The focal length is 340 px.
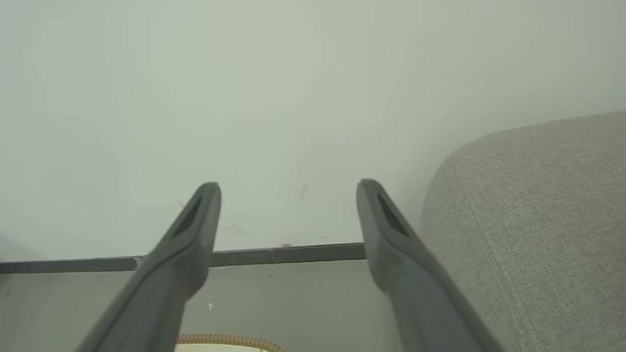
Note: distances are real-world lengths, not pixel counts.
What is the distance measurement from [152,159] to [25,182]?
35.5 cm

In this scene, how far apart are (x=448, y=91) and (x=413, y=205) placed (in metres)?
0.215

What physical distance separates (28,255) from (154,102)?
0.699 m

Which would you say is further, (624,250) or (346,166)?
(346,166)

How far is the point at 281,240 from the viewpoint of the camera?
0.729 metres

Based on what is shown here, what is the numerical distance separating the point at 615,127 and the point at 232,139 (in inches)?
19.22

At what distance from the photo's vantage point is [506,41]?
1.528ft

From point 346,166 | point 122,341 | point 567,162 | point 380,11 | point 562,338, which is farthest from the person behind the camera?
point 346,166

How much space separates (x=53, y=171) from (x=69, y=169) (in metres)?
0.048

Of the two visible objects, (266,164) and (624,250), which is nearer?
(624,250)

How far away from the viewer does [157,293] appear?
68 millimetres

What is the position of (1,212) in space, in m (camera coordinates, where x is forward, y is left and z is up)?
(0.766, 0.787, -0.093)

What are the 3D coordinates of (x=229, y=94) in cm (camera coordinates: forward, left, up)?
(53.8, 13.2, 13.0)

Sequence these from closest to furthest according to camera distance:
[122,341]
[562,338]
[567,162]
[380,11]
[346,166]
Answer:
1. [122,341]
2. [562,338]
3. [567,162]
4. [380,11]
5. [346,166]

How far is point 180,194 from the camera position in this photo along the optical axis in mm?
676

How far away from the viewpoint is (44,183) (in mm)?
693

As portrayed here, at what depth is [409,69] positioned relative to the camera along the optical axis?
0.497 meters

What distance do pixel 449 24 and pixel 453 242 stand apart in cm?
28.1

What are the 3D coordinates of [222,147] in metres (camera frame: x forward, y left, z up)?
(0.599, 0.160, 0.051)

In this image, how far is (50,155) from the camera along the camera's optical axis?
2.118 ft

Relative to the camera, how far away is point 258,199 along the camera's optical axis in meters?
0.663

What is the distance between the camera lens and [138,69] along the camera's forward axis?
523mm

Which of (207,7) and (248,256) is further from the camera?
(248,256)
